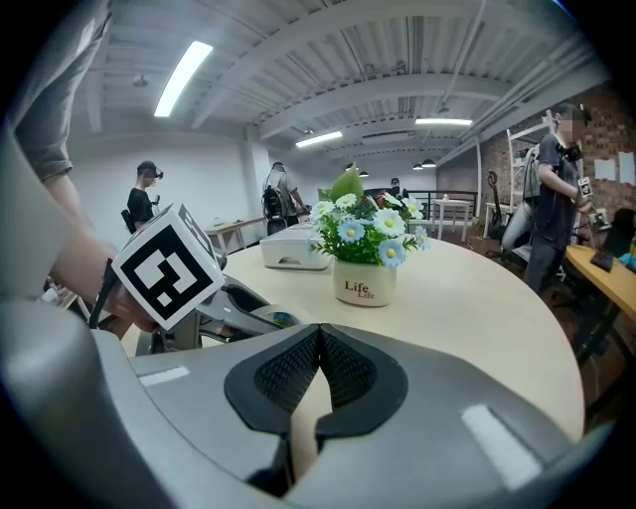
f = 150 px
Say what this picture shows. A wide-angle view from a gripper shows a potted bunch of flowers on a round table in a large room with several people in the background.
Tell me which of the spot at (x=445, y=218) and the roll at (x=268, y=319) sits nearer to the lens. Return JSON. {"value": "roll at (x=268, y=319)"}
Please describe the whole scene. A gripper with black textured jaws points over a round, light-coloured table holding a pot of blue and white flowers and a white box-like object. On the left, an arm is near a cube with a black and white square marker. Several people stand around the large room behind, which has a white beamed ceiling, strip lights and a brick wall on the right.
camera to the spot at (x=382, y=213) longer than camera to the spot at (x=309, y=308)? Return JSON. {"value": false}
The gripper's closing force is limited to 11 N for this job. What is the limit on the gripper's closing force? The closing force is limited to 11 N.
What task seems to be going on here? Handling items on a table with hand-held grippers
